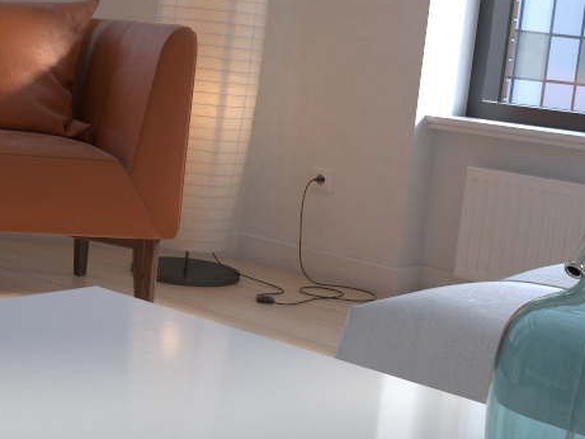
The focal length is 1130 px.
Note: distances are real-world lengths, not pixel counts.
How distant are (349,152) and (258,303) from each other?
0.68 meters

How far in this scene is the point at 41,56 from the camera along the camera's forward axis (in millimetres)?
2977

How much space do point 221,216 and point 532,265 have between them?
3.17ft

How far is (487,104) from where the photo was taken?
3.85m

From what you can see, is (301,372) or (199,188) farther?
(199,188)

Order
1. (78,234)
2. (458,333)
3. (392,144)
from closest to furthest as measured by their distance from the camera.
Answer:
(458,333)
(78,234)
(392,144)

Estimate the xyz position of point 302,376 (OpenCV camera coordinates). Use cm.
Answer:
(1, 15, 111)

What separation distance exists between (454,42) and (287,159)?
69 centimetres

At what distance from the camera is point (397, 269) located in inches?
145

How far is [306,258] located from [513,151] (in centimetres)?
79

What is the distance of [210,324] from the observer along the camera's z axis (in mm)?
1269

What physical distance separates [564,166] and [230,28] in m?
1.11

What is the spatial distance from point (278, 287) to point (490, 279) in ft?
2.18

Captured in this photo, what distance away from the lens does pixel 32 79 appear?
115 inches

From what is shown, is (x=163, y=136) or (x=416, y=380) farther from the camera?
(x=163, y=136)

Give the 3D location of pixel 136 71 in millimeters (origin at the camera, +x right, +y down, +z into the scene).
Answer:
(-397, -376, 2829)

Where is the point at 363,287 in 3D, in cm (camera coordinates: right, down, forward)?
(23, 22, 376)

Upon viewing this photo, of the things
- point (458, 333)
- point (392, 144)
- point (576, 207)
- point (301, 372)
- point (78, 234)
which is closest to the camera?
point (301, 372)

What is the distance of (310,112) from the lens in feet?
12.7

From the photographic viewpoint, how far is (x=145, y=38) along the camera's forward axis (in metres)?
2.87

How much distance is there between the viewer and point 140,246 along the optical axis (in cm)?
285

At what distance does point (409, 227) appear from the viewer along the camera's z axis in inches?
146

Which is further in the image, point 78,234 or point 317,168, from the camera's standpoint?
point 317,168
